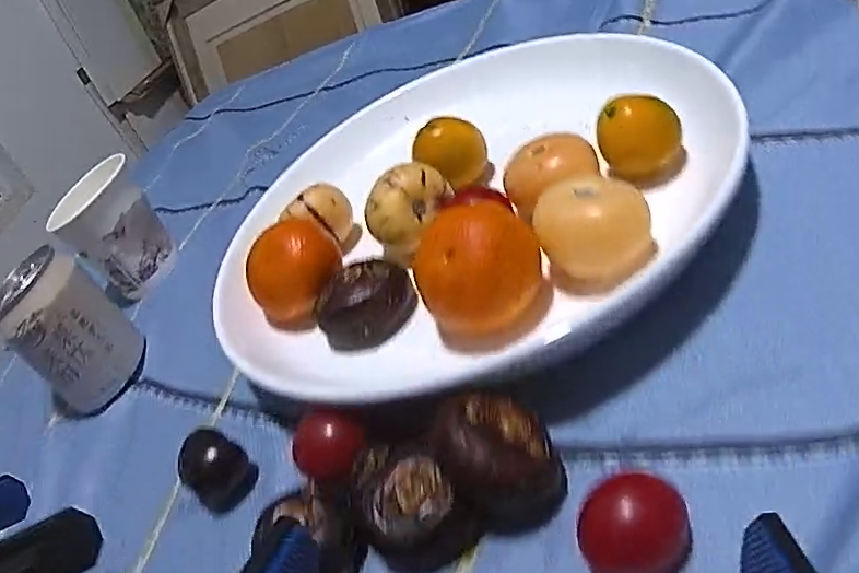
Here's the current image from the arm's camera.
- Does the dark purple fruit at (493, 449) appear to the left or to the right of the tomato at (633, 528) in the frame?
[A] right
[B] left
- B
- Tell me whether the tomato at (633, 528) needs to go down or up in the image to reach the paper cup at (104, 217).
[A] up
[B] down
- A
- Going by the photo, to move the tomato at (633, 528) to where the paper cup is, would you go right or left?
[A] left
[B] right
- A
